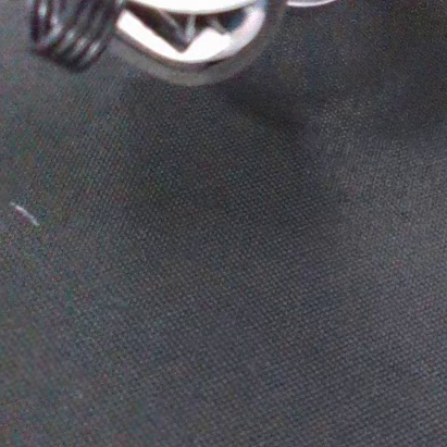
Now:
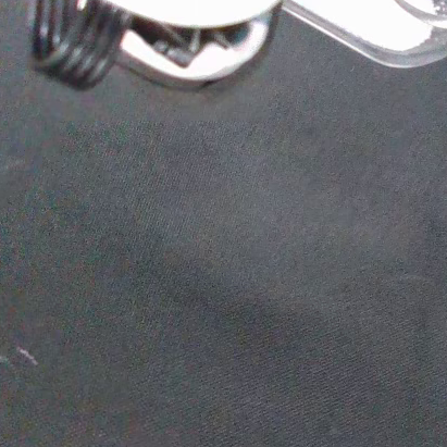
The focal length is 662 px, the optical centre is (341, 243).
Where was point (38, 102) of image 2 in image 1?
out of view
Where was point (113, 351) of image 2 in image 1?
[145, 216]
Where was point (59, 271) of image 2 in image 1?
[75, 115]
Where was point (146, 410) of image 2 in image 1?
[189, 293]
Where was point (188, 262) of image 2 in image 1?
[248, 107]
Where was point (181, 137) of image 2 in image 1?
out of view
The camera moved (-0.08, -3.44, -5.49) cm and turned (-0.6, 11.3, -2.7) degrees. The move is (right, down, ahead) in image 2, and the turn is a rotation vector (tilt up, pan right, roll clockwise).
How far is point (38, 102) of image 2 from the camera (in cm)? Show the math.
Same point in image 1: out of view, so can't triangulate
Depth by eye ≈ 18.0 cm
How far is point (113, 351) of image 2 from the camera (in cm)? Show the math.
Same point in image 1: (145, 216)
Lens distortion: small
Without the rotation = (145, 216) rotated by (0.6, -11.3, 2.7) degrees = (-6, 193)
Parallax in y = 193 - 351 = -158 px
Pixels from centre = 193 - 243 = -50 px
Depth = (focal length · move down - pixels from centre · move ahead) / parallax = (662 · (-3.44) - (-50) · (-5.49)) / (-158) = (-2277.28 - 274.5) / (-158) = -2551.78 / (-158) = 16.2 cm
